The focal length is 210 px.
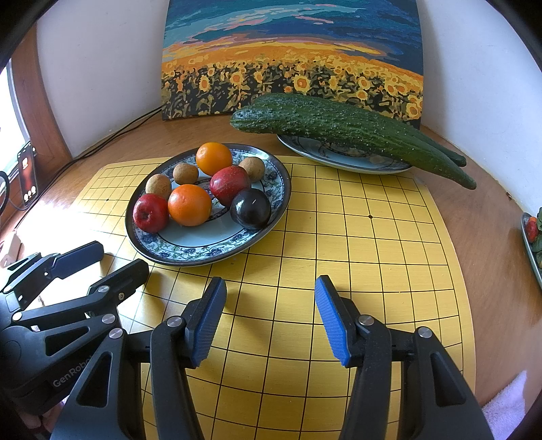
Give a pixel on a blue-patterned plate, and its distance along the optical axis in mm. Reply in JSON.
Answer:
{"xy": [217, 252], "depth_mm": 133}

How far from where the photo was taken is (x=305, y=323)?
11.3 cm

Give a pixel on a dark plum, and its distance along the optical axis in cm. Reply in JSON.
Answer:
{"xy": [251, 209], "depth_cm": 13.4}

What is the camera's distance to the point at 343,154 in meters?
0.215

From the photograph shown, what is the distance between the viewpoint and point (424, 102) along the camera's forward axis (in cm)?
29.9

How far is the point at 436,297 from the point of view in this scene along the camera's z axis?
4.42 inches

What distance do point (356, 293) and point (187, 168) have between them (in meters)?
0.173

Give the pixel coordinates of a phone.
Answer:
(27, 173)

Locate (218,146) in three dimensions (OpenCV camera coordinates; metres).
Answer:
(-0.048, -0.073, 0.174)

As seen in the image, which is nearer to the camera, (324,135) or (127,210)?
(127,210)

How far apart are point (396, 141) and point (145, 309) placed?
24.9cm

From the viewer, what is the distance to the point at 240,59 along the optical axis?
267mm

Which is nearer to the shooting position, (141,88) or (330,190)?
(330,190)

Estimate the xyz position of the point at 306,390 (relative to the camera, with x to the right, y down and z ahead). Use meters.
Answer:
(0.019, 0.089, 0.087)

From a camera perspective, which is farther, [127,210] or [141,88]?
[141,88]

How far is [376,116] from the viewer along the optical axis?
18.2 cm

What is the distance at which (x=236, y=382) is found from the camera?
9.1 centimetres

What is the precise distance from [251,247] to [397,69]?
368 millimetres

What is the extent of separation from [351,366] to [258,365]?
6.0 centimetres

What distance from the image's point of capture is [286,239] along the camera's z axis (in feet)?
0.498
